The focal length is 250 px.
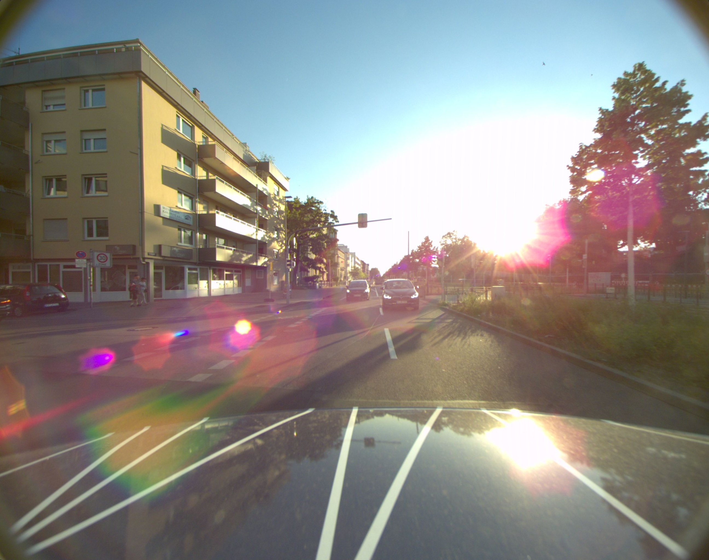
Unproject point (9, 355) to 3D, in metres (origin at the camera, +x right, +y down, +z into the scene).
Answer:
(-8.22, 1.73, 5.91)

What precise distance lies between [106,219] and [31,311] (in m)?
6.94

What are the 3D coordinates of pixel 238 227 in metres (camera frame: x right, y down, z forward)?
(-10.88, -5.15, 23.08)

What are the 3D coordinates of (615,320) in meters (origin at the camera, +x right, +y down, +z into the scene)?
(6.05, 0.87, 5.81)

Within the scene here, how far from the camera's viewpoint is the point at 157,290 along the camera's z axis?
19.6 metres

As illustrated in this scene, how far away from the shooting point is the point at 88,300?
16113 mm

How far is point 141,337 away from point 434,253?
943 inches

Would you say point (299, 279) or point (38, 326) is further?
point (299, 279)

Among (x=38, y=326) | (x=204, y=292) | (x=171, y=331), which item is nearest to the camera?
(x=171, y=331)

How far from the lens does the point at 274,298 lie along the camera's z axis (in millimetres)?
21522

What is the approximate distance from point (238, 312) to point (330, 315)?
5.43 metres

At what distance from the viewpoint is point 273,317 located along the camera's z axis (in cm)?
1170

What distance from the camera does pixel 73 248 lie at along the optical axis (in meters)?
15.9

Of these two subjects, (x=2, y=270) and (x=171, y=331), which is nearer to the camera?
(x=171, y=331)

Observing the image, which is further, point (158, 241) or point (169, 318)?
point (158, 241)

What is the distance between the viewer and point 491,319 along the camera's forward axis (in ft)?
30.6

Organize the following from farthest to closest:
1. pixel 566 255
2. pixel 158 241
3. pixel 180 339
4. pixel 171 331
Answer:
pixel 566 255
pixel 158 241
pixel 171 331
pixel 180 339

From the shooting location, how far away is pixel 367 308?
14420 mm

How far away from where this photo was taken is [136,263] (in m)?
15.8

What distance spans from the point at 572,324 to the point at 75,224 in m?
25.5

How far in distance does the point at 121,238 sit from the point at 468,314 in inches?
804

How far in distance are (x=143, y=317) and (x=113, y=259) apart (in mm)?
6819

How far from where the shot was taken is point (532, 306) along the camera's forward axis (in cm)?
828
